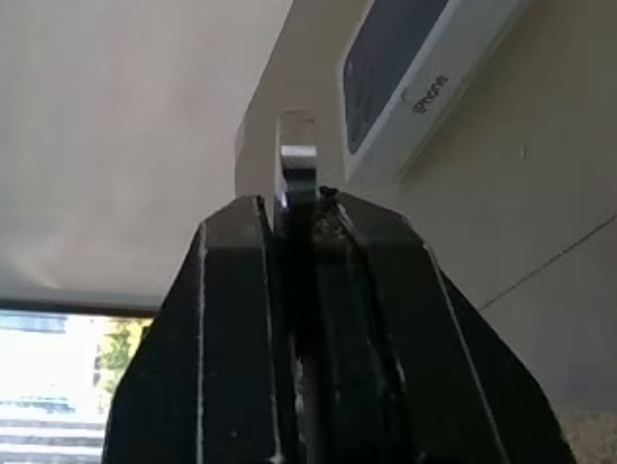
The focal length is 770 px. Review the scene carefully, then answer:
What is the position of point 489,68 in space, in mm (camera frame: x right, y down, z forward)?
(89, -82, 392)

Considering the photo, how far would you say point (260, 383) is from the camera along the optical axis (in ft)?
0.207

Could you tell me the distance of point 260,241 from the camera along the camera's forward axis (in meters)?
0.078

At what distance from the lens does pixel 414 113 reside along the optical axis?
407 millimetres

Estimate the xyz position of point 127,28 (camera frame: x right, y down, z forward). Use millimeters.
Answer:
(-226, -255, 934)

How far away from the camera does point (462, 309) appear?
0.073 meters

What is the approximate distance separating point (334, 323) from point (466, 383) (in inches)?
0.48

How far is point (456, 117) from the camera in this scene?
421 mm

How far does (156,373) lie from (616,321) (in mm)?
263

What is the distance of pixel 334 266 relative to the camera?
7.8cm

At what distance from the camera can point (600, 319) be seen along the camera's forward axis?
306mm

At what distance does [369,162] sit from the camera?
0.444 metres

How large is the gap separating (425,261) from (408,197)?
1.330 ft

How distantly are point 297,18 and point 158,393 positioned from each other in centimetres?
70.5

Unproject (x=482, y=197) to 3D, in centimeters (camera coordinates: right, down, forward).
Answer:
(8.4, -1.8, 39.5)

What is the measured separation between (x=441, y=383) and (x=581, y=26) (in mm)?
296

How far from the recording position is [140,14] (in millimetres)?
921
